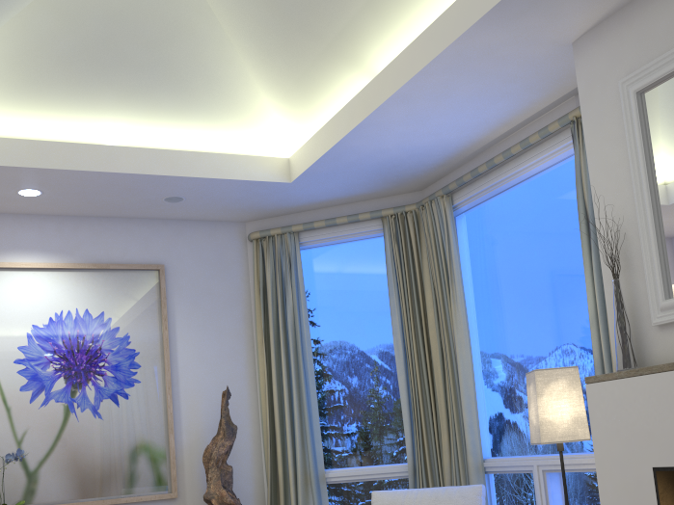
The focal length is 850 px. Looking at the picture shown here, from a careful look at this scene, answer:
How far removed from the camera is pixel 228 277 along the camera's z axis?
5.62 meters

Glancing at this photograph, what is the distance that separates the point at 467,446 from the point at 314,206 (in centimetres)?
183

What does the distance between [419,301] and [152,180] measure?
1747 millimetres

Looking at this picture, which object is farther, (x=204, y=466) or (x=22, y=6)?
(x=204, y=466)

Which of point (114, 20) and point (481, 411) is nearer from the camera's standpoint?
point (114, 20)

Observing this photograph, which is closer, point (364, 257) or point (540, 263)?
point (540, 263)

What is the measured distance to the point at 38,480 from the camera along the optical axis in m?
4.82

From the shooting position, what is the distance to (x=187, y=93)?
4704 mm

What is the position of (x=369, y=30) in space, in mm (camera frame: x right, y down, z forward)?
(151, -1014, 4032)

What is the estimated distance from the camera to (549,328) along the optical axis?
4366 millimetres

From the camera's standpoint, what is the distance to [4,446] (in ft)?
15.7

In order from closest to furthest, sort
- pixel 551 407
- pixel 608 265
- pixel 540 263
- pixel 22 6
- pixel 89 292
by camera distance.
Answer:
pixel 608 265, pixel 551 407, pixel 22 6, pixel 540 263, pixel 89 292

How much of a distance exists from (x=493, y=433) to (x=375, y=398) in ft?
2.81

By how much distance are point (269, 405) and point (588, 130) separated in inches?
112

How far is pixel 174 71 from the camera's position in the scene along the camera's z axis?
4.58m

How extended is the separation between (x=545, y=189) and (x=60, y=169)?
2512 millimetres

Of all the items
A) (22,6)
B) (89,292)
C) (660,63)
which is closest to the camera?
(660,63)

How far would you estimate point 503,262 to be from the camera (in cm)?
474

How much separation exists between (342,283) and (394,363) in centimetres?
63

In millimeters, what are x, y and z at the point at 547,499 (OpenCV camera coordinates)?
(1065, 1250, 4231)

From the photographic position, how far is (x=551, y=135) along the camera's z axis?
4.30 m

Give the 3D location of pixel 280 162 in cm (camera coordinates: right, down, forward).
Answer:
(-33, -52, 504)

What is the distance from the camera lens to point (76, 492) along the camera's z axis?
4.88m
